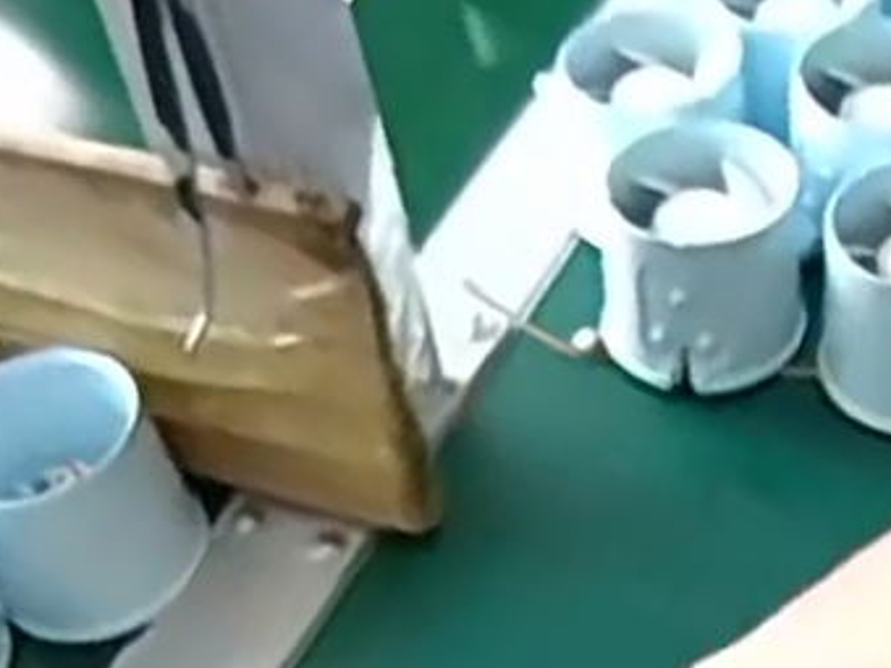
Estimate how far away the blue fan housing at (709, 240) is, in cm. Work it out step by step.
Opposite edges: (705, 117), (704, 396)
Real size ≈ 7.5 cm
Apparent size = √((705 - 704)² + (396 - 117)²) = 279 px
Focal length ≈ 1950 px
Depth = focal length × real size / apparent size = 1950 × 7.5 / 279 = 52.4 cm
